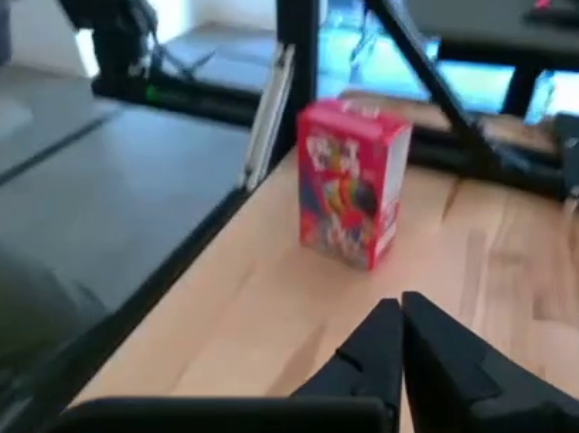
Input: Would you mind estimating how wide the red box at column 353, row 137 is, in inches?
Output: 3in or so.
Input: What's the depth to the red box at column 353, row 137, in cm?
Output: It's about 32cm away.
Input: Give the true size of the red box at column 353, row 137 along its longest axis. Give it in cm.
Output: around 12cm
